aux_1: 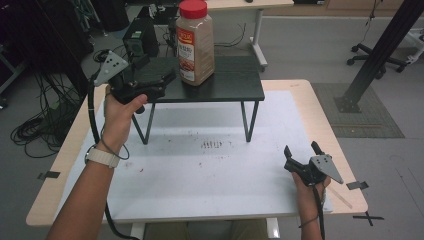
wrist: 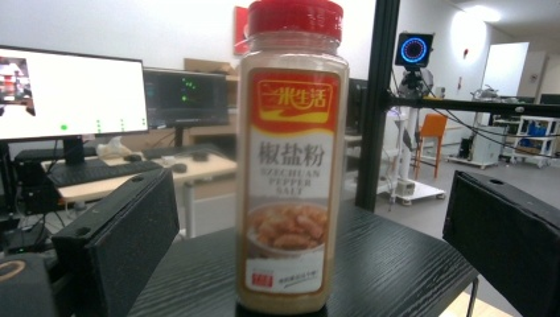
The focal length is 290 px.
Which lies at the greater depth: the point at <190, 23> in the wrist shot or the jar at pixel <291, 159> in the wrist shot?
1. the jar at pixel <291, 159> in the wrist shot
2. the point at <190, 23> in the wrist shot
2
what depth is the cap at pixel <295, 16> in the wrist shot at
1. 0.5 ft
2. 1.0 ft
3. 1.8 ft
1
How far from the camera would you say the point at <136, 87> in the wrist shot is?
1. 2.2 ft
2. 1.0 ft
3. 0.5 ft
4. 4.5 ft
4
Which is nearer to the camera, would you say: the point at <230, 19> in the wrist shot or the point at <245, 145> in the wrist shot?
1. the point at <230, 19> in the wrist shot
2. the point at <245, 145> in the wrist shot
2
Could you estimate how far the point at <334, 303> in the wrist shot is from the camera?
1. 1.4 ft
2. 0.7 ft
2
